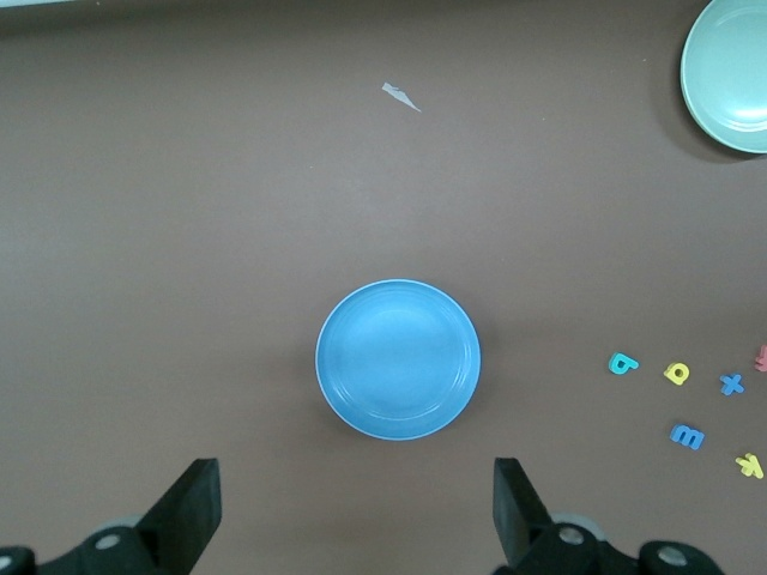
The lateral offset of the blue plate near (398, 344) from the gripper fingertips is 2.3 cm to the right.
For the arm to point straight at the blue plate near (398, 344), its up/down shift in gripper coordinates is 3.8 cm down.
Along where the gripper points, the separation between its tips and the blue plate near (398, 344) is 40.9 cm.
